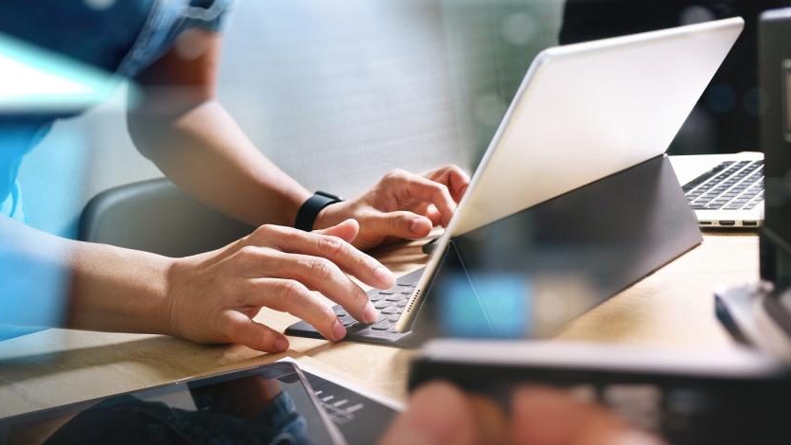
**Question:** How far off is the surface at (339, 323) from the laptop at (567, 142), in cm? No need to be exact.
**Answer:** roughly 21 cm

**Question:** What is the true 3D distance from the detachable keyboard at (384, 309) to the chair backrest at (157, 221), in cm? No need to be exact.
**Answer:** roughly 47 cm

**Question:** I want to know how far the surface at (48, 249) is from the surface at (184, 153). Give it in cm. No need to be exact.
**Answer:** roughly 47 cm

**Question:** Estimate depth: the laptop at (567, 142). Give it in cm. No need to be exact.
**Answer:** roughly 67 cm

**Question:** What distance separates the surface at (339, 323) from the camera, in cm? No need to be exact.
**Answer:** roughly 74 cm

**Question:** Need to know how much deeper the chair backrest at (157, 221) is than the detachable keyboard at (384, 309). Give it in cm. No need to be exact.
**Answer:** roughly 37 cm

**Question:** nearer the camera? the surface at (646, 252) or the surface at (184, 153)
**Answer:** the surface at (646, 252)

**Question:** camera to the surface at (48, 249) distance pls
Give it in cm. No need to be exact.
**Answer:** roughly 79 cm

